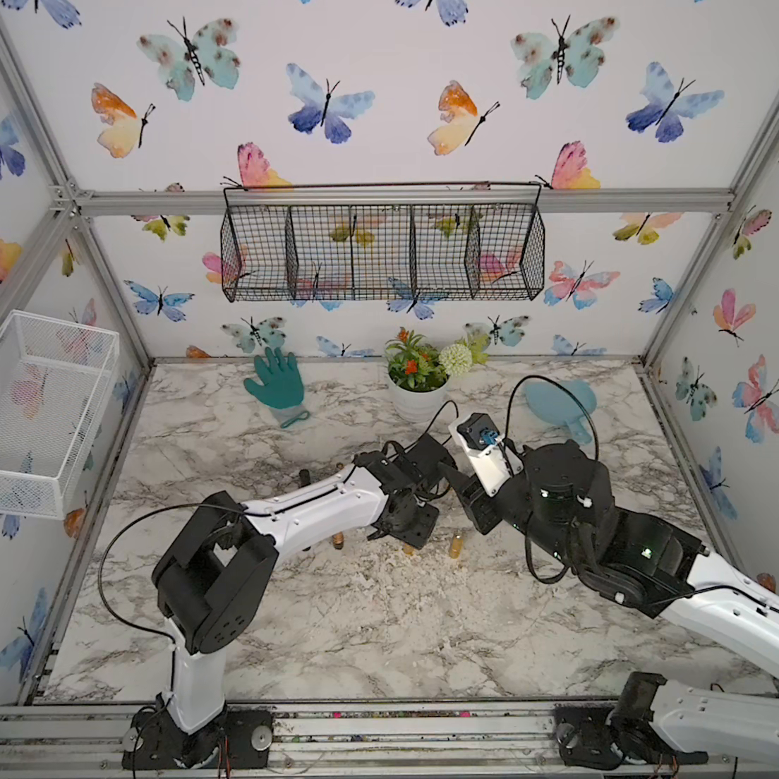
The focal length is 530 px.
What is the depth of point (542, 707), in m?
0.786
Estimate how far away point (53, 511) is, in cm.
67.4
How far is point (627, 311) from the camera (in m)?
1.175
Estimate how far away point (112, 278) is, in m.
1.082
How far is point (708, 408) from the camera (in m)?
1.073
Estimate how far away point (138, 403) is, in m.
1.212
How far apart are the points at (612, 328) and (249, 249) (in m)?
0.812
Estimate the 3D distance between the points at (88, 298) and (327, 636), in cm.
79.9
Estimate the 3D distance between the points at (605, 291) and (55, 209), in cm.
106.5
